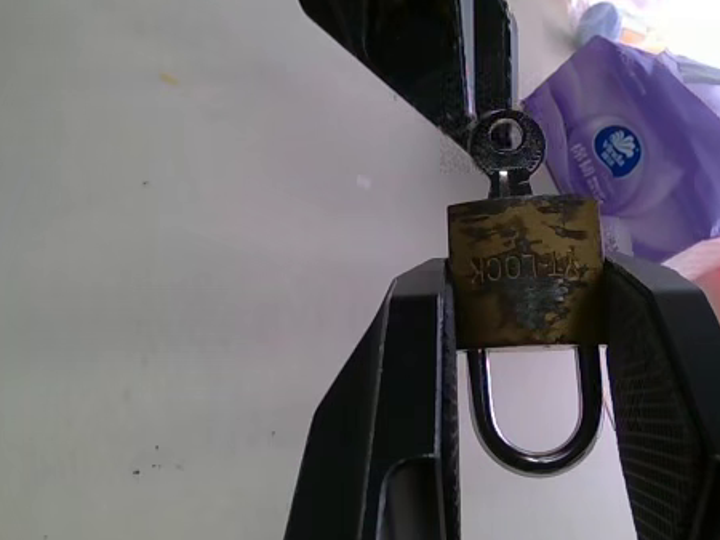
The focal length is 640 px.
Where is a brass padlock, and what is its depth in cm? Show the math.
Position in the image: (527, 255)
Endpoints: (523, 196), (529, 344)
Apparent span = √((529 − 523)² + (344 − 196)²) = 148 px
True span ≈ 2.3 cm
Depth = focal length × true span / apparent span = 640 × 2.3 / 148 = 9.9 cm
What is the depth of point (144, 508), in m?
0.14
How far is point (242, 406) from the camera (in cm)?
16.4
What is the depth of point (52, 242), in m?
0.16
